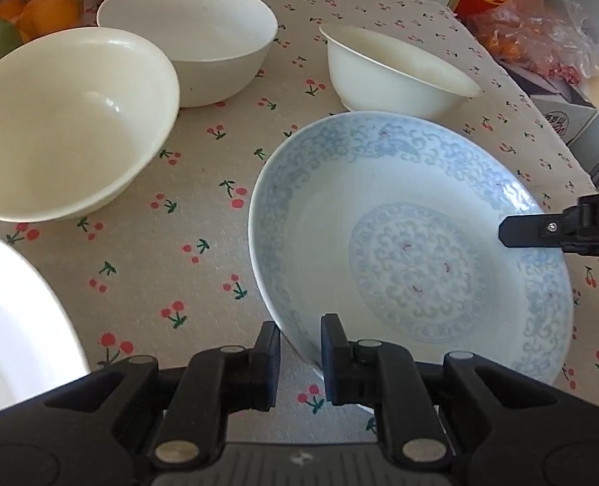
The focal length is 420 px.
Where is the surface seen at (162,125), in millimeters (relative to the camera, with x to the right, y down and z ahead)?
(-57, -48, 162)

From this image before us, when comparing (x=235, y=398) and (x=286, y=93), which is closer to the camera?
(x=235, y=398)

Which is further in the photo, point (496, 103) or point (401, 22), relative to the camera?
point (401, 22)

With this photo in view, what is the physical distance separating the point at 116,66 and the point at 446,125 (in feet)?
0.786

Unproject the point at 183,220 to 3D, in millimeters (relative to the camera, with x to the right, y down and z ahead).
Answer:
(-56, -11, 199)

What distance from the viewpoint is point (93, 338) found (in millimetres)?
155

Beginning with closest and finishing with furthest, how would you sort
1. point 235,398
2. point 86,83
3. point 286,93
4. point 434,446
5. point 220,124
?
point 434,446
point 235,398
point 86,83
point 220,124
point 286,93

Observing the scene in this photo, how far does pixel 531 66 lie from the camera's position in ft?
1.940

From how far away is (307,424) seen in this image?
0.161m

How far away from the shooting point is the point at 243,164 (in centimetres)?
22.8

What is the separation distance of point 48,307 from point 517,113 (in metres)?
0.397

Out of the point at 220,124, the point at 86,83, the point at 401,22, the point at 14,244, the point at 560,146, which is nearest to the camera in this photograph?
the point at 14,244

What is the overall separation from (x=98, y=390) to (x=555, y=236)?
196 mm

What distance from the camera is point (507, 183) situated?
0.218 meters

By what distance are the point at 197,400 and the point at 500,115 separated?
1.194 ft

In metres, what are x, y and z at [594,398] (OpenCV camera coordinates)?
(0.182, 0.098, 0.199)

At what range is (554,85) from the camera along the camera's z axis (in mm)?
622

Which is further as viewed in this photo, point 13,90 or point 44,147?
point 44,147

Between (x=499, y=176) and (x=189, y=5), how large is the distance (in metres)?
0.230

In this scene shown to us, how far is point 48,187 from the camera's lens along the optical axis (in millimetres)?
184

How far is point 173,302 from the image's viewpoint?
0.175 m

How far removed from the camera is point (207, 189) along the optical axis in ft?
0.696

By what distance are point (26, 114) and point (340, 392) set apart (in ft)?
0.656
